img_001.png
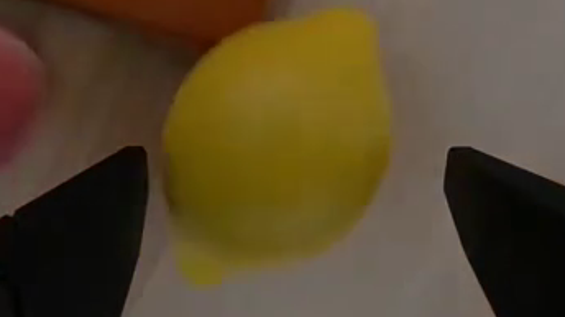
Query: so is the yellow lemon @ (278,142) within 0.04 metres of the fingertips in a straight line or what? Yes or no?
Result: yes
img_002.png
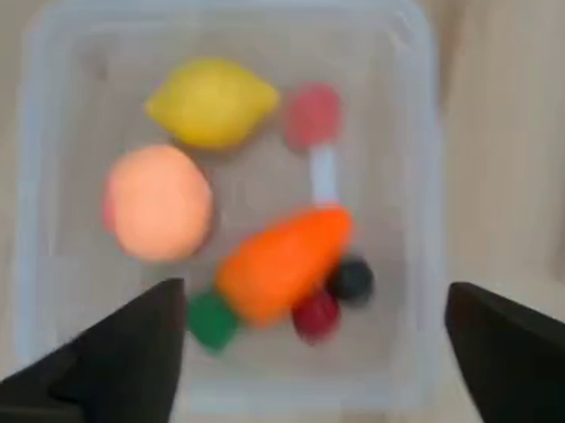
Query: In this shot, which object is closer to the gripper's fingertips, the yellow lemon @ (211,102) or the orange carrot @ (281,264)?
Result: the orange carrot
